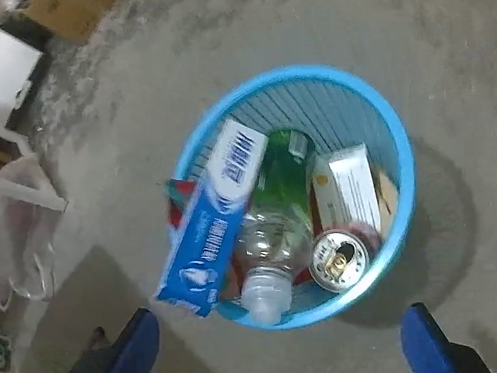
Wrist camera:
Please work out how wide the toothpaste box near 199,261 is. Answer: 47 millimeters
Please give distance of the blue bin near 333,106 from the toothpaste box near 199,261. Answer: 211 millimeters
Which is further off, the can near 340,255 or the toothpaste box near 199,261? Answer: the can
